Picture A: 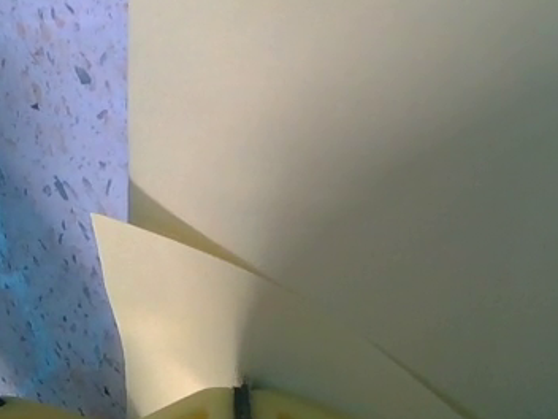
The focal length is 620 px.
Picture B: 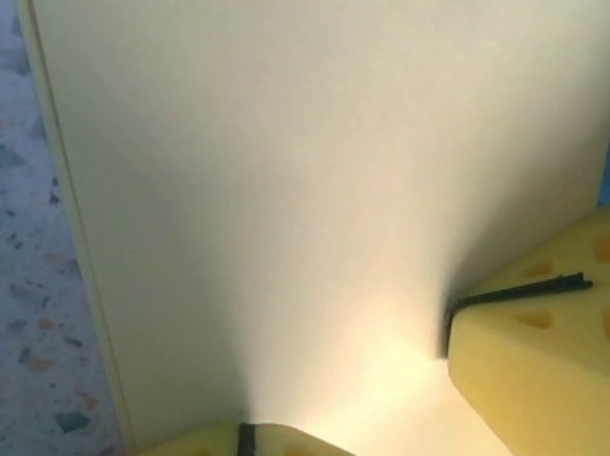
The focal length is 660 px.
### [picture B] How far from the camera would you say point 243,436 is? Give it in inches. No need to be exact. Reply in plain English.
It's 3 inches away.

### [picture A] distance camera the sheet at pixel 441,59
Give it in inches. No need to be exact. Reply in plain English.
That's 2 inches.

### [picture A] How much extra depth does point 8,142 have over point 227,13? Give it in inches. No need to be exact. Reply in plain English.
2 inches farther.

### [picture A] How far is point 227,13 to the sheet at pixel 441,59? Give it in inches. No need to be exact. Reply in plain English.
Estimated: 1 inch.

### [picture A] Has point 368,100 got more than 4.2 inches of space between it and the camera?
no

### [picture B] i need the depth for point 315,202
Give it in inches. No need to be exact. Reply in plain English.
Roughly 3 inches.

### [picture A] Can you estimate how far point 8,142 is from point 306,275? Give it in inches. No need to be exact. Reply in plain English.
Close to 3 inches.

